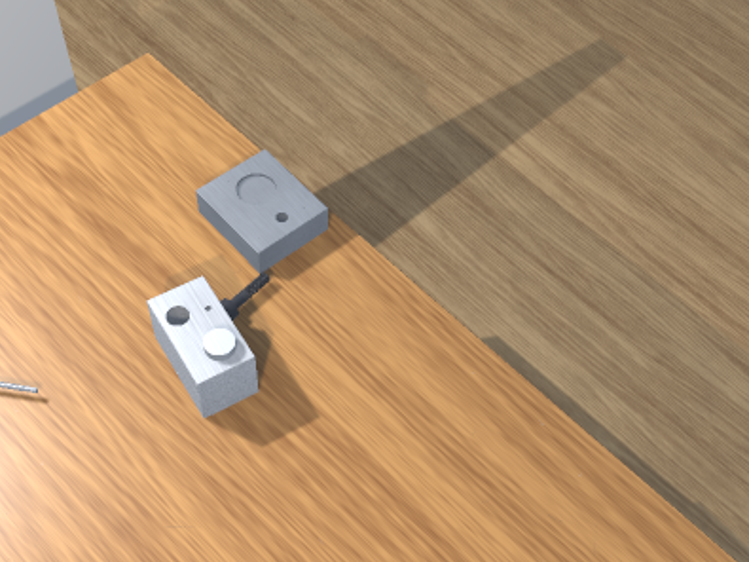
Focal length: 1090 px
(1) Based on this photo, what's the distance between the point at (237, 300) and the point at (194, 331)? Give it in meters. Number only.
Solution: 0.08
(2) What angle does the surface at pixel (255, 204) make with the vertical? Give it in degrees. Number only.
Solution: 80
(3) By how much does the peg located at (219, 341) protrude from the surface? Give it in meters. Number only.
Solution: 0.01
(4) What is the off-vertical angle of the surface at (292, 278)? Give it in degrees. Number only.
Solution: 90
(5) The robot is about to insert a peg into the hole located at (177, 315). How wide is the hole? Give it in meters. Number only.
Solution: 0.02
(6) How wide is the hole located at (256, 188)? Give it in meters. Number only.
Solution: 0.04
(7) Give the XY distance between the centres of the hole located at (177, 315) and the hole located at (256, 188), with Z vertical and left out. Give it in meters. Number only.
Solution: 0.16
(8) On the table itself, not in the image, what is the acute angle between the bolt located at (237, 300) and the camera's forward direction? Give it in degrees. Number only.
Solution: 38
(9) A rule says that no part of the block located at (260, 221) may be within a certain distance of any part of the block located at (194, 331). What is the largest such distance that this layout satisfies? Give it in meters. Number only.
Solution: 0.06
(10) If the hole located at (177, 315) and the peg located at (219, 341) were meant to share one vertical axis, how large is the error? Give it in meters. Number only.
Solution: 0.04
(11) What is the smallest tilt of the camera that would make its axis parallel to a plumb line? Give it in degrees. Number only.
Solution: 34
